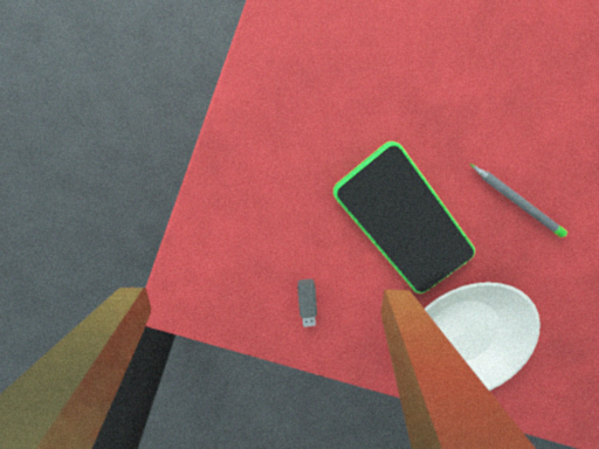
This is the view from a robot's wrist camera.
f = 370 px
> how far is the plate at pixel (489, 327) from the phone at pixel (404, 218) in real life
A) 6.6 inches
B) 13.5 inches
A
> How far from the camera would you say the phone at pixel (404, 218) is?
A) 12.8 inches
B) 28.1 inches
A
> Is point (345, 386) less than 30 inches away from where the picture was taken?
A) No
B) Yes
A
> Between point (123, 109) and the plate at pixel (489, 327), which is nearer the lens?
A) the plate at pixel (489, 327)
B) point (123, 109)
A
